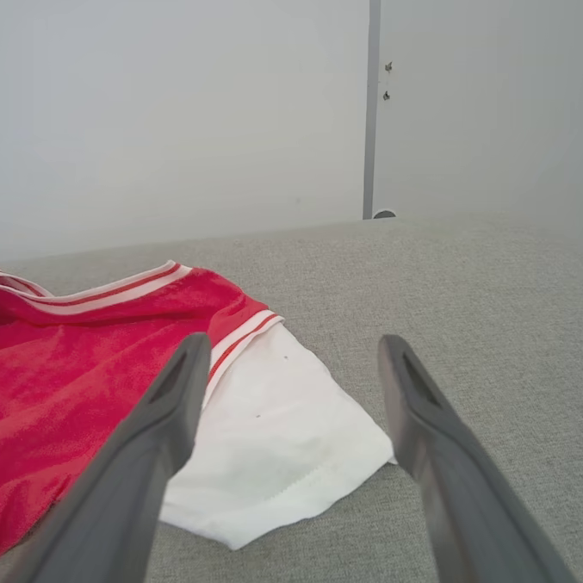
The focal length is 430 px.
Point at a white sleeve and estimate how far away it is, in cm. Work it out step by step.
Location: (290, 448)
Edge pixels: (178, 526), (337, 385)
Size in the image = sqrt((337 - 178)**2 + (526 - 385)**2) = 213 px
Real size ~ 10.1 cm
Depth = focal length * real size / size in the image = 430 * 10.1 / 213 = 20.4 cm
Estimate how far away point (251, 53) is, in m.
0.521
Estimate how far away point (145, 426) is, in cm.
8.0
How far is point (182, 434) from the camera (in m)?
0.085
